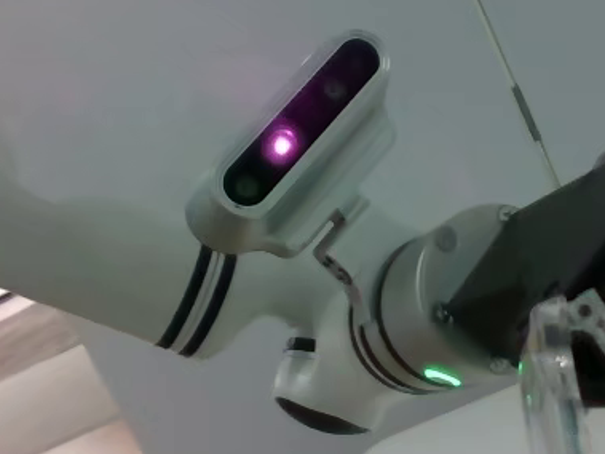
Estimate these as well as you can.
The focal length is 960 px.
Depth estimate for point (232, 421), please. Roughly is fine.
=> 75 cm
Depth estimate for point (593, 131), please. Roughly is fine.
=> 66 cm
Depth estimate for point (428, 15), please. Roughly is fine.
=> 65 cm
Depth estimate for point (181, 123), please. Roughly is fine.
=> 69 cm
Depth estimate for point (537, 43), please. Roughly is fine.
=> 65 cm
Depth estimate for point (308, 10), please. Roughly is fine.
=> 66 cm
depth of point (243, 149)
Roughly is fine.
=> 34 cm
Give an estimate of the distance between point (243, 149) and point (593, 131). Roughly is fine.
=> 39 cm
